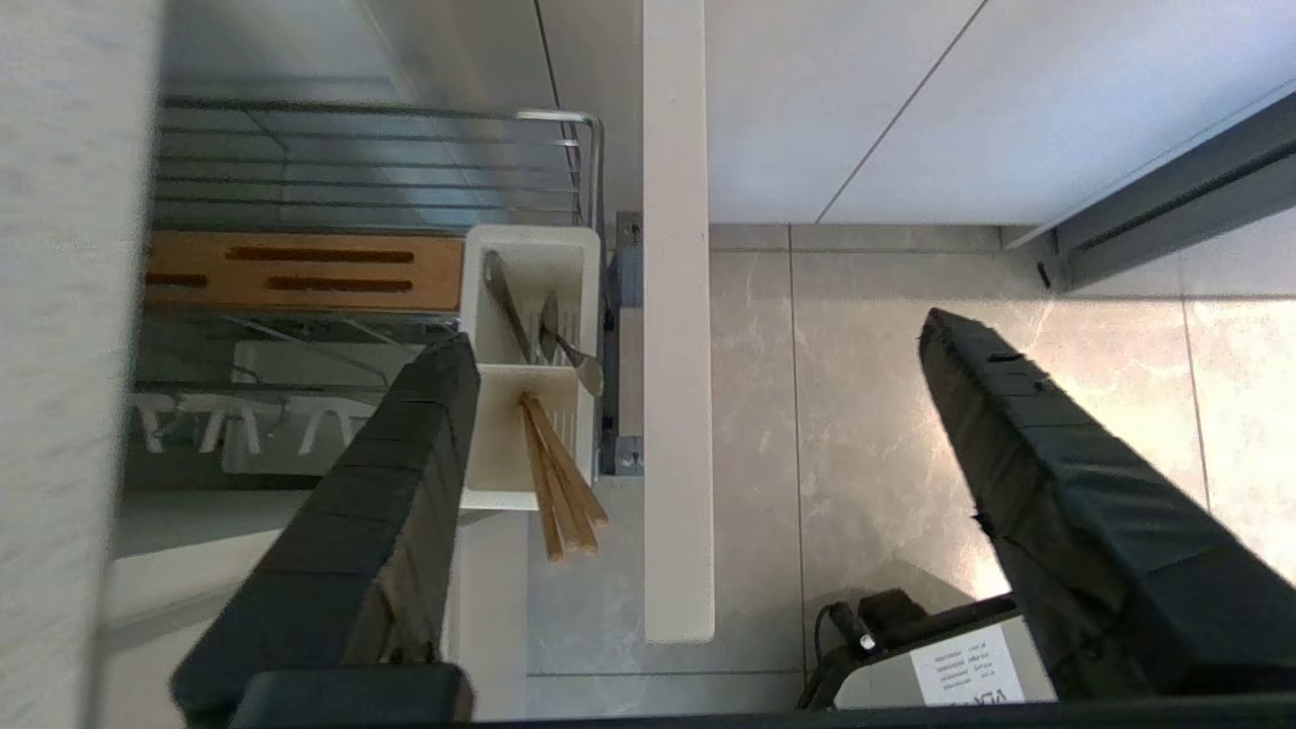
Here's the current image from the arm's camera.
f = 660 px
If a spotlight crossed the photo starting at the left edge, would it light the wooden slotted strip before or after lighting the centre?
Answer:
Before.
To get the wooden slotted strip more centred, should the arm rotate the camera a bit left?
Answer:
Yes.
